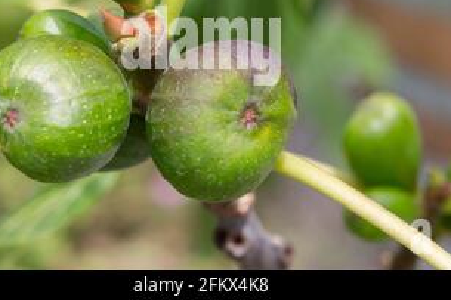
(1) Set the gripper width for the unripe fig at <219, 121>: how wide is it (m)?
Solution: approx. 0.040 meters
